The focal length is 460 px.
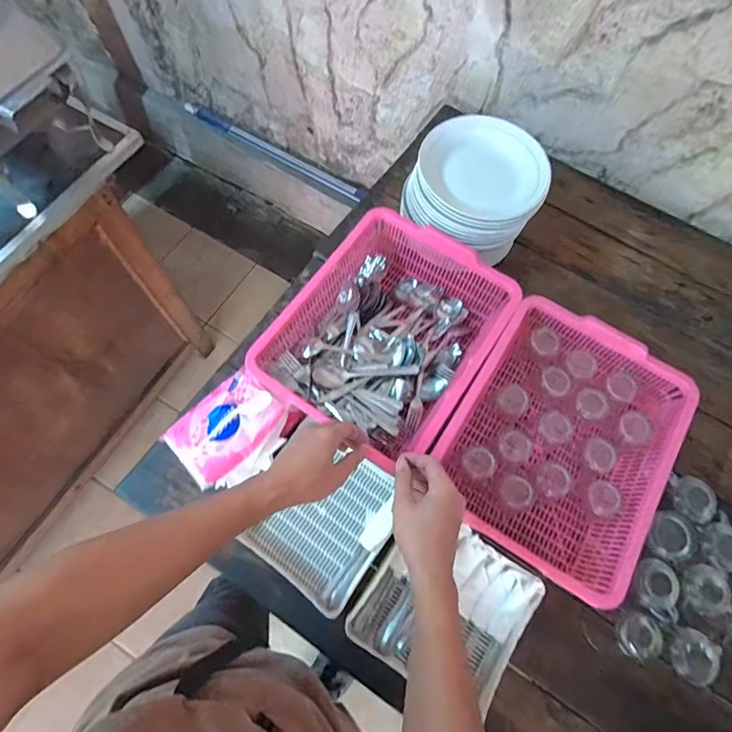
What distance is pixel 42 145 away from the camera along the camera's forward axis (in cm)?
87.1

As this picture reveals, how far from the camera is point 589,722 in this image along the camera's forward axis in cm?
64.4

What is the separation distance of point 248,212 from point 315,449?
59.50 inches

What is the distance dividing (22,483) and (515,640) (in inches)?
43.51

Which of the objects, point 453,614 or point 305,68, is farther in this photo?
point 305,68

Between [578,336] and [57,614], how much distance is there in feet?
2.45

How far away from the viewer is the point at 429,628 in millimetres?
445

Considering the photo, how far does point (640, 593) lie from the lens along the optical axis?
63.3 centimetres

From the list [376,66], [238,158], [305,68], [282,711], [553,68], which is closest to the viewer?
[282,711]

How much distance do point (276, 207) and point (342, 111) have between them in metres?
0.54

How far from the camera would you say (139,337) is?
116.5 cm

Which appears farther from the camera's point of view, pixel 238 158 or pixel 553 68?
pixel 238 158

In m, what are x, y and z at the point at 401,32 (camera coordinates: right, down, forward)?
(0.082, -0.768, 1.056)

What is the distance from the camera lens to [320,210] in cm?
171.6

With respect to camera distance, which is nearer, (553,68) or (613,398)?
(613,398)

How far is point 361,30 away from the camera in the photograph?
43.53 inches

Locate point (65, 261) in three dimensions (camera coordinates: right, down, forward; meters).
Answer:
(-0.569, -0.198, 0.868)

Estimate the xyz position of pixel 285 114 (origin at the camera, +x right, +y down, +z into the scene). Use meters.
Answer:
(-0.269, -0.839, 1.529)

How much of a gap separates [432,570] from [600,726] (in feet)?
1.39

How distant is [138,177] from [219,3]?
86.7 cm

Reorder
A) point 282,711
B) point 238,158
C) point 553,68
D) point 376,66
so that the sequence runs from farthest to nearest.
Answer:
1. point 238,158
2. point 376,66
3. point 553,68
4. point 282,711

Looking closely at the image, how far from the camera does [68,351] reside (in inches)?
39.24

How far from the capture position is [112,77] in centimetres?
177.4
